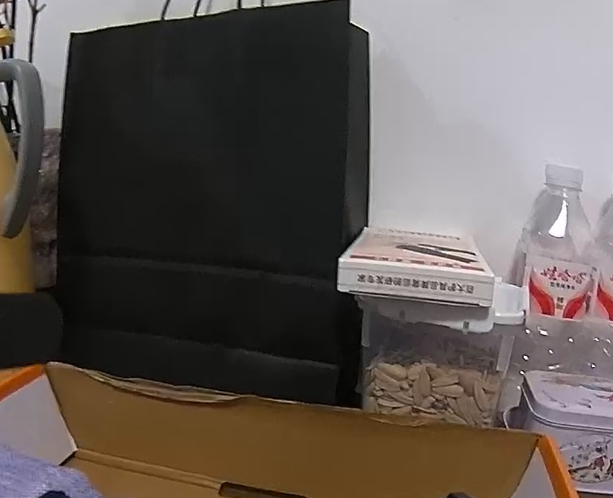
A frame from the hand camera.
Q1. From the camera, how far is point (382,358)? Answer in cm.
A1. About 38.3 cm from the camera.

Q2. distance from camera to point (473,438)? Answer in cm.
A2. 29.0 cm from the camera.

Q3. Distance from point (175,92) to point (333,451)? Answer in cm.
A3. 29.0 cm or so.

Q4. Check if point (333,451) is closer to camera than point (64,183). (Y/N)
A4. Y

